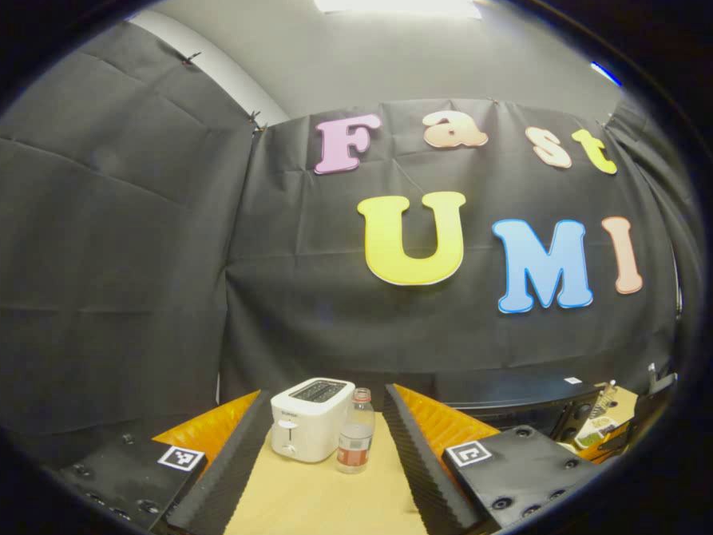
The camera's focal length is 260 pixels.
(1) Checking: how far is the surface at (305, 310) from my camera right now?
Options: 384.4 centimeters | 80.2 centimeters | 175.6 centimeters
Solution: 80.2 centimeters
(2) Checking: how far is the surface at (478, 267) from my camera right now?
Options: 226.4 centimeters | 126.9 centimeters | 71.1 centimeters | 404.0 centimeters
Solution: 71.1 centimeters
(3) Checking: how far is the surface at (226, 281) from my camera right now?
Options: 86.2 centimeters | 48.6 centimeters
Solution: 86.2 centimeters
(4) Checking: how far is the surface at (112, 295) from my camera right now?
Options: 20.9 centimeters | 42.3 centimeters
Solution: 42.3 centimeters
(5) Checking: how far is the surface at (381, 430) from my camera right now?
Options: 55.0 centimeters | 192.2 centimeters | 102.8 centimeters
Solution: 55.0 centimeters
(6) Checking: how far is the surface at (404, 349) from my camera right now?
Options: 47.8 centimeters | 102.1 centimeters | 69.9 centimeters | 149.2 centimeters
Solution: 69.9 centimeters
